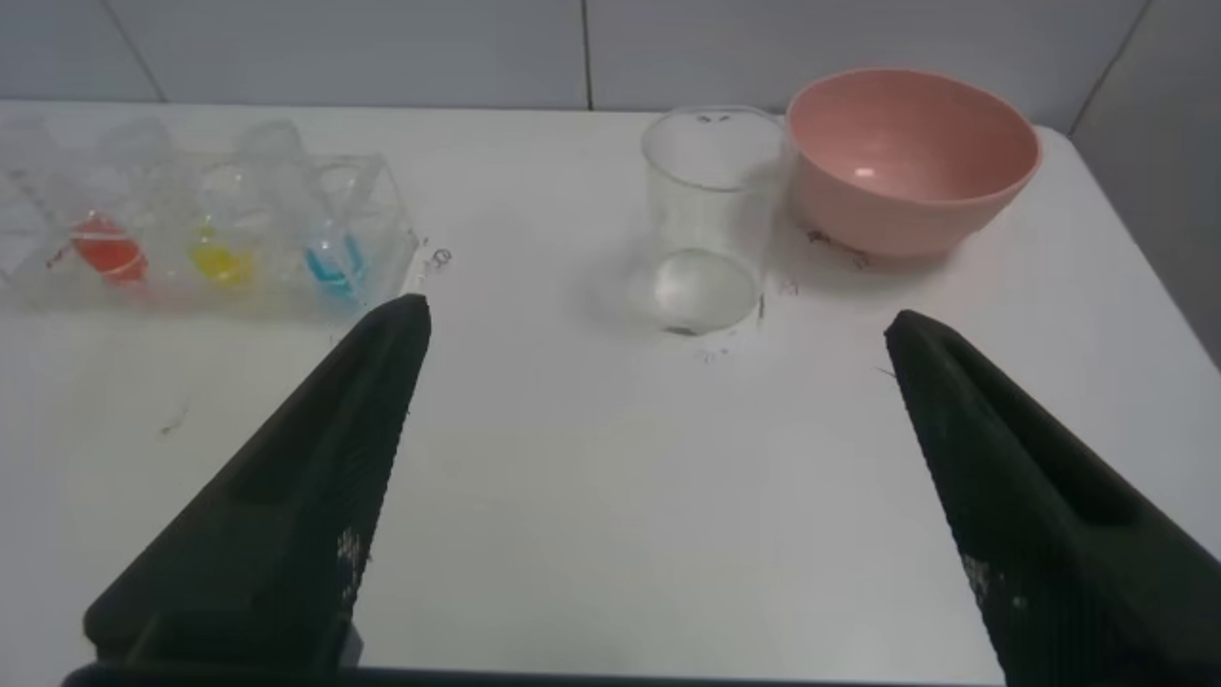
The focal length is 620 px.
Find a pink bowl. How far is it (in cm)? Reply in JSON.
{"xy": [922, 153], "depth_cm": 42.9}
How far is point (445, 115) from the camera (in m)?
0.540
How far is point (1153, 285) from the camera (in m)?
0.389
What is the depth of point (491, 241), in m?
0.434
